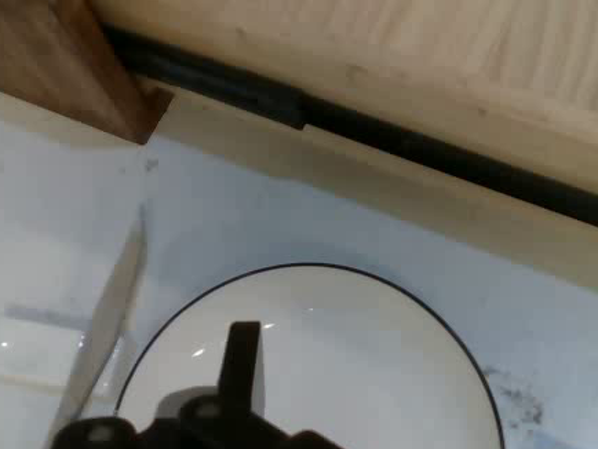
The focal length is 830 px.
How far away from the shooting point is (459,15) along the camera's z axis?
1.572 ft

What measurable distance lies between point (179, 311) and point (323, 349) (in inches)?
2.89

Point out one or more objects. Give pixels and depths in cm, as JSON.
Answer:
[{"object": "small white block", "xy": [26, 354], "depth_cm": 42.9}, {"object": "plate", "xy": [318, 364], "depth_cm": 41.7}, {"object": "knife", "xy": [113, 314], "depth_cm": 44.6}]

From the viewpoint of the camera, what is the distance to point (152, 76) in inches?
16.55

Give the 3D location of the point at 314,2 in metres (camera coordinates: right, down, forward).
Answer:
(0.010, -0.134, 0.498)

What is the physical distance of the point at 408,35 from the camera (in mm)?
480

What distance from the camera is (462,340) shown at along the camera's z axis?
41.5cm

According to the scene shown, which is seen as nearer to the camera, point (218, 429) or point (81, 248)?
point (218, 429)

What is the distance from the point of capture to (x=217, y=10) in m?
0.362

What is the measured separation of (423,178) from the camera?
1.375ft

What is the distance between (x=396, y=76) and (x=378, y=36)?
0.492ft

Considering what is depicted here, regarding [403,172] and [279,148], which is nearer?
[403,172]

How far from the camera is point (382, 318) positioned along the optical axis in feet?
1.347

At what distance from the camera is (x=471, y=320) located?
0.419 m

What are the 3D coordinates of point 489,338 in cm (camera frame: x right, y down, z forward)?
(9.4, 5.6, 41.4)

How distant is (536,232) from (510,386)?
0.081m

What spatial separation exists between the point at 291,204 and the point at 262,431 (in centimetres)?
33.9

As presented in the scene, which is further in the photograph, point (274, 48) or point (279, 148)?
point (279, 148)
